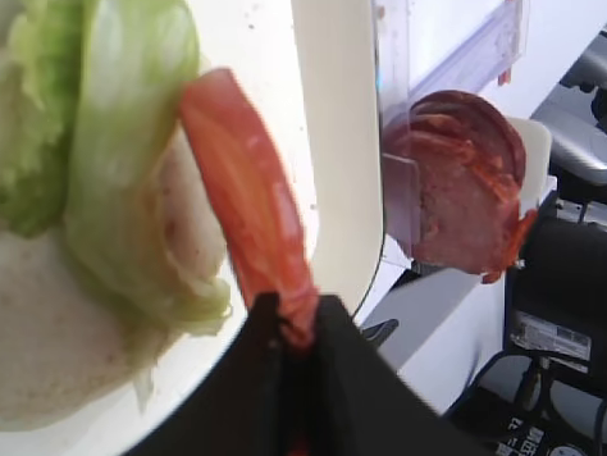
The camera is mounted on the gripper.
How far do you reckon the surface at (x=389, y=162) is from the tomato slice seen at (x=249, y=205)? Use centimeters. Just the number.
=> 12.6
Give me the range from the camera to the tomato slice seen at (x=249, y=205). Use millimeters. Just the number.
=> 107
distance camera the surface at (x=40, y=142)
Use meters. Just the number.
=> 0.109
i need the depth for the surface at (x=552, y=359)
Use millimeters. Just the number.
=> 457
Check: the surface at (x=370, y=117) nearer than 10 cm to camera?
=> no
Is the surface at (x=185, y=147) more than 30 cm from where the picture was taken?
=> no
